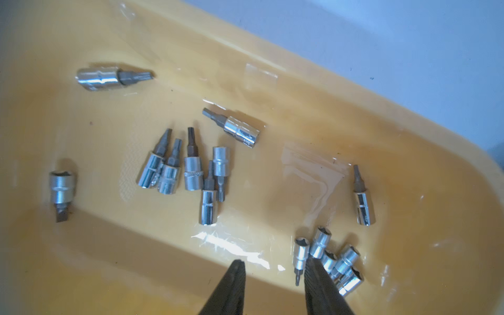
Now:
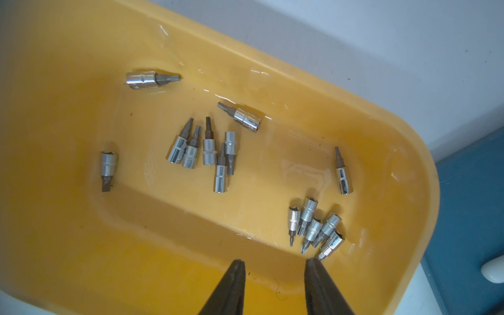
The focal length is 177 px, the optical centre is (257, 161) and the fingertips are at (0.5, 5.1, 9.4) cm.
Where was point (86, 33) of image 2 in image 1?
out of view
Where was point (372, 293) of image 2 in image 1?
out of view
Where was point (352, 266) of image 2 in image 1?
[370, 308]
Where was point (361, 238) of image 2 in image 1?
[383, 276]
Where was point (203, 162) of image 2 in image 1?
[185, 186]
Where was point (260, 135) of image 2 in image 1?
[258, 151]
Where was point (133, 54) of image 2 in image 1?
[88, 45]
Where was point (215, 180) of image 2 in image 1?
[201, 210]
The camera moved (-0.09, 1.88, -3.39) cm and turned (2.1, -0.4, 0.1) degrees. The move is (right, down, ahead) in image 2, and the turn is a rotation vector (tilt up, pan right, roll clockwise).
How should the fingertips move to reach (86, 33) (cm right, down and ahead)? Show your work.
Same point in image 1: out of view, so can't triangulate
Depth ≈ 10.7 cm
Right of the camera ≈ -10.4 cm
Down from the camera ≈ -7.3 cm
From the fingertips = (right, down, depth) - fingertips = (-10.4, -7.3, 10.7) - (0.5, 5.1, 9.4) = (-10.9, -12.4, 1.3) cm
Is that point where the fingertips would close? no
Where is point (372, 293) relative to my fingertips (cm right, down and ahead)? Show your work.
Same point in image 1: out of view, so can't triangulate
Depth ≈ 11.5 cm
Right of the camera ≈ 7.5 cm
Down from the camera ≈ 8.0 cm
From the fingertips = (right, down, depth) - fingertips = (7.5, 8.0, 11.5) - (0.5, 5.1, 9.4) = (7.0, 2.9, 2.1) cm
Is that point where the fingertips would close? no
